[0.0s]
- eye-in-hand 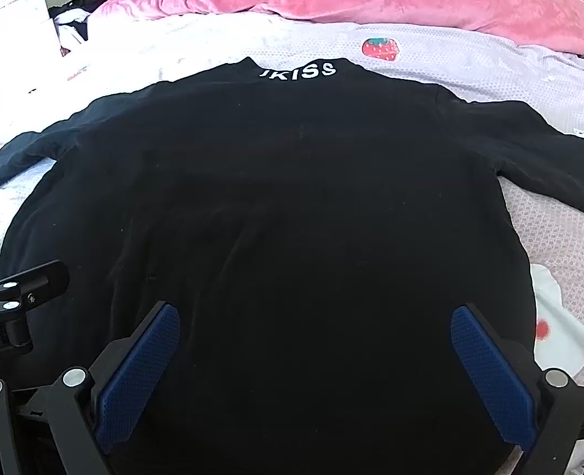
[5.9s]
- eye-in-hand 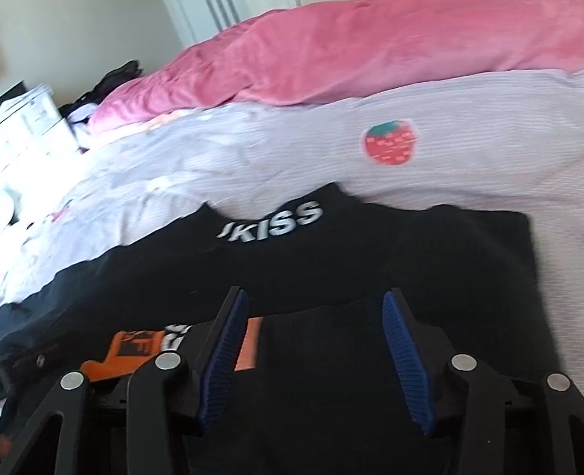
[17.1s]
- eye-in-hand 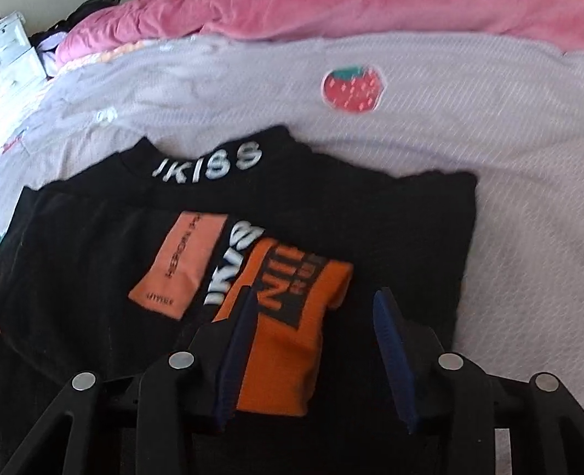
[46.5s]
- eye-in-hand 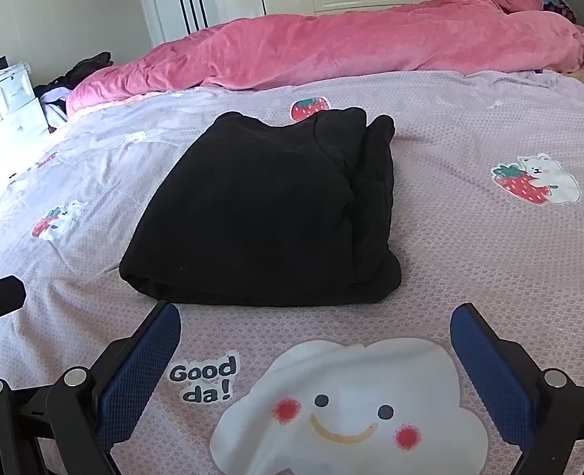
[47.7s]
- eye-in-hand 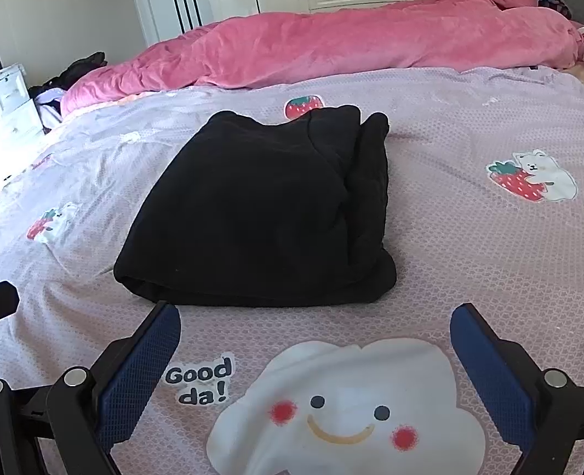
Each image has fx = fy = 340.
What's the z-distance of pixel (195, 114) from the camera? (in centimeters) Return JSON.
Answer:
{"result_cm": 55.8}
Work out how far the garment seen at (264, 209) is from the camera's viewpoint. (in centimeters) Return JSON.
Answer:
{"result_cm": 22.3}
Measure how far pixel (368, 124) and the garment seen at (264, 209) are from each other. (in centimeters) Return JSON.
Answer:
{"result_cm": 15.0}
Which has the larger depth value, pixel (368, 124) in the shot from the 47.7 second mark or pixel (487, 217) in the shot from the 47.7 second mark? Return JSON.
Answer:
{"result": "pixel (368, 124) in the shot from the 47.7 second mark"}
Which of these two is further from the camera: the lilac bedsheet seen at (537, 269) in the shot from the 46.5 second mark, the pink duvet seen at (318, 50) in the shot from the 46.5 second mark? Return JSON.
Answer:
{"result": "pink duvet"}
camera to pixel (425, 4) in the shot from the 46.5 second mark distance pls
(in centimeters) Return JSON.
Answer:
{"result_cm": 107.6}
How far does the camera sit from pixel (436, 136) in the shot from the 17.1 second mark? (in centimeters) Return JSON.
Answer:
{"result_cm": 22.3}
